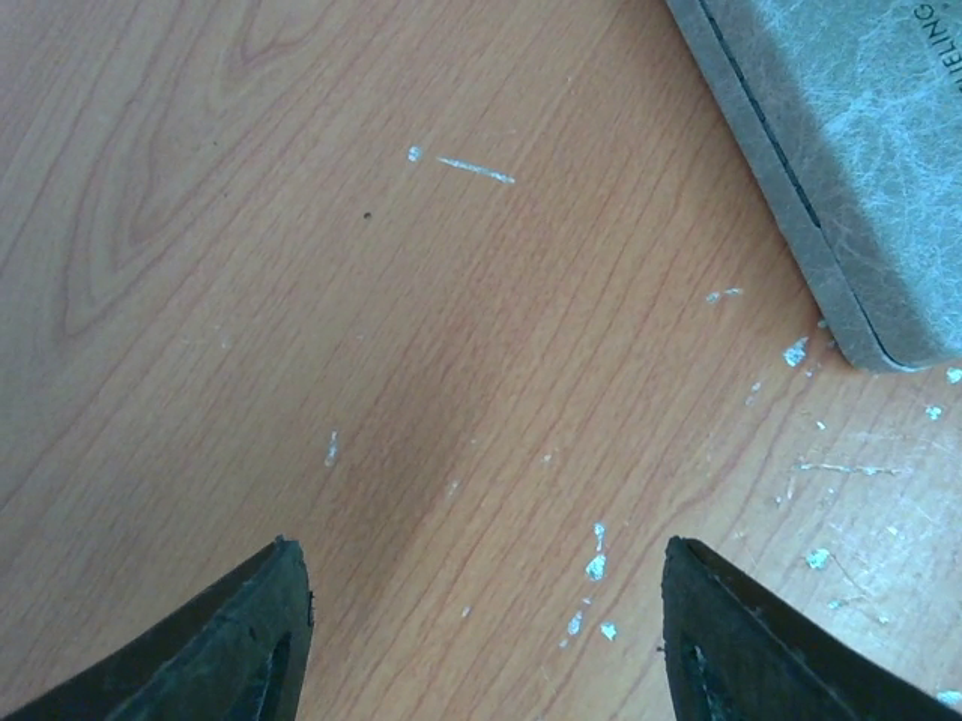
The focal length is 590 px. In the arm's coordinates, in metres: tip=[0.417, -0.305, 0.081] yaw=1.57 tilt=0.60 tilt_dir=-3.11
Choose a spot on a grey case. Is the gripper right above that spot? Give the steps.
Grey case: pixel (839, 93)
Spot straight below the gripper: (490, 529)
Gap right in the picture ≈ 0.083 m
Gap up in the picture ≈ 0.103 m
Picture right, in the arm's axes = (cos(yaw), sin(yaw)) = (cos(1.57), sin(1.57)) = (0.001, 1.000)
Picture up, in the arm's axes = (-sin(yaw), cos(yaw)) = (-1.000, 0.001)
Move = gap right * picture right + gap up * picture up = 0.083 * (0.001, 1.000) + 0.103 * (-1.000, 0.001) = (-0.103, 0.083) m
Target = tip + move = (0.417, -0.305) + (-0.103, 0.083) = (0.314, -0.222) m
Length of the move = sqrt((-0.103)^2 + 0.083^2) = 0.132 m
Lined up (within 0.02 m)? 0.132 >= 0.02, so no
